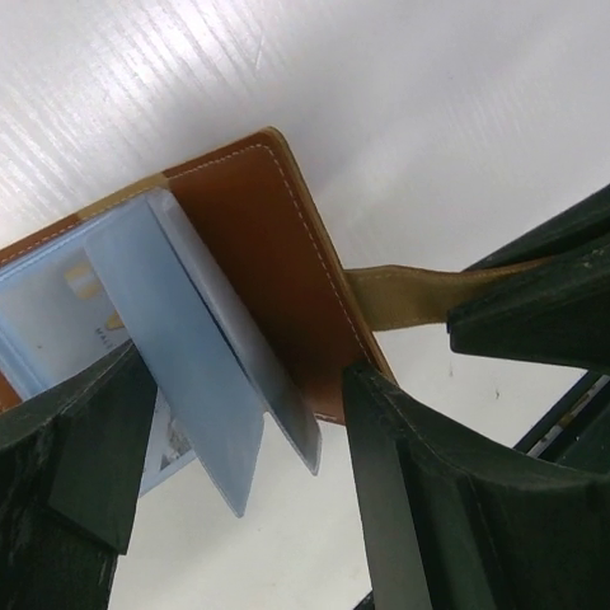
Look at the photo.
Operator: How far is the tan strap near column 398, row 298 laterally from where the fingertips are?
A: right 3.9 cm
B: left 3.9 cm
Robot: A
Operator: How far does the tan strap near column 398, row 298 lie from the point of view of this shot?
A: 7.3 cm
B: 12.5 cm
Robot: B
